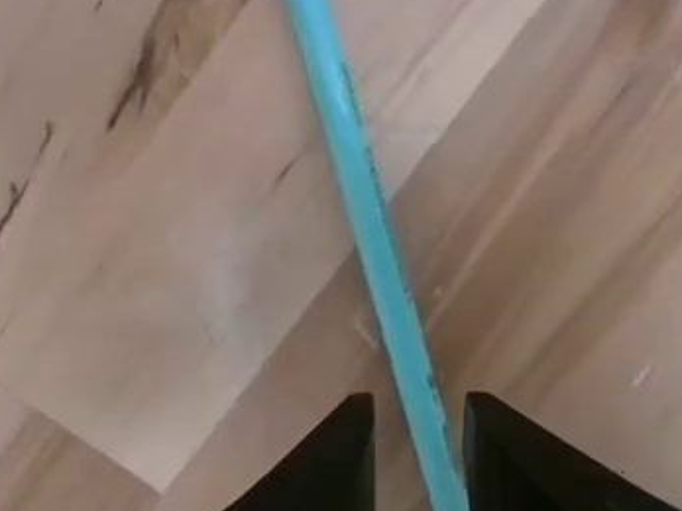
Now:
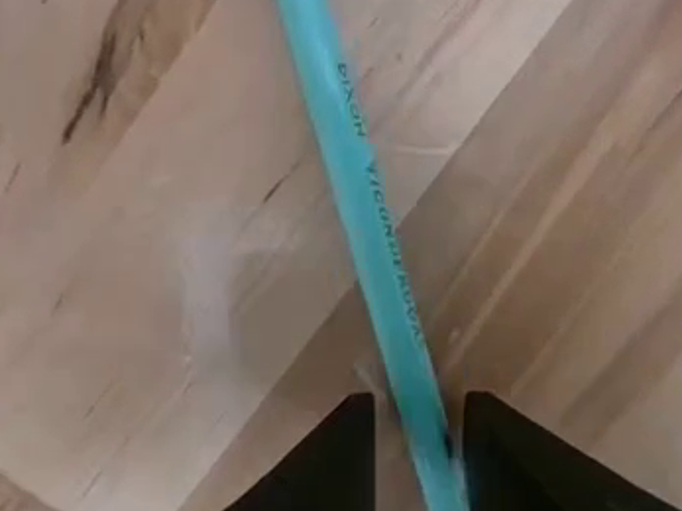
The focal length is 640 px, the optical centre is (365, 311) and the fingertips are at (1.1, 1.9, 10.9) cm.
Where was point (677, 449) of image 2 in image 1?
[625, 389]
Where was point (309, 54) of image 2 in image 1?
[317, 56]
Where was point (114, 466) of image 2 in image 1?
[144, 410]
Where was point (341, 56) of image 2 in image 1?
[344, 58]
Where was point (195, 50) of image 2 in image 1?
[221, 53]
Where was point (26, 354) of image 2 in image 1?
[71, 311]
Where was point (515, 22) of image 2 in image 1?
[487, 32]
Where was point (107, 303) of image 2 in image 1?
[140, 269]
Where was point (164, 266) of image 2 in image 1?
[189, 237]
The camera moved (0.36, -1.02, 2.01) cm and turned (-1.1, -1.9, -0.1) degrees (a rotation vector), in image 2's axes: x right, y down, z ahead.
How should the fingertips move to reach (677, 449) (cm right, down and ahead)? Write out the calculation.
Same point in image 1: (625, 389)
Lens distortion: small
With the camera's turn undone = (625, 389) rotated by (1.1, 1.9, 0.1) degrees = (649, 378)
Shift in y = 378 - 449 = -71 px
Pixels from centre = 378 - 311 = 67 px
Depth = (focal length · move down - pixels from centre · move ahead) / shift = (640 · (-1.02) - 67 · 2.01) / (-71) = (-652.8 - 134.67) / (-71) = -787.47 / (-71) = 11.1 cm
Right of the camera = (x - centre x) · depth / focal length = (677 - 365) · 11.1 / 640 = 5.4 cm
Down from the camera = (y - centre y) · depth / focal length = (449 - 311) · 11.1 / 640 = 2.4 cm
Offset = (right, down, depth) - fingertips = (5.4, 2.4, 11.1) - (1.1, 1.9, 10.9) = (4.3, 0.5, 0.2) cm
Between the fingers? maybe
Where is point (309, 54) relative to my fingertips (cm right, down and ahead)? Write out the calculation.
Same point in image 1: (317, 56)
Lens distortion: small
With the camera's turn undone = (317, 56) rotated by (1.1, 1.9, 0.1) degrees = (338, 42)
Shift in x = 338 - 309 = 29 px
Pixels from centre = 338 - 365 = -27 px
Depth = (focal length · move right - pixels from centre · move ahead) / shift = (640 · 0.36 - (-27) · 2.01) / 29 = (230.4 - (-54.27)) / 29 = 284.67 / 29 = 9.8 cm
Right of the camera = (x - centre x) · depth / focal length = (309 - 365) · 9.8 / 640 = -0.9 cm
Down from the camera = (y - centre y) · depth / focal length = (54 - 311) · 9.8 / 640 = -3.9 cm
Offset = (right, down, depth) - fingertips = (-0.9, -3.9, 9.8) - (1.1, 1.9, 10.9) = (-2.0, -5.8, -1.1) cm
Between the fingers? no
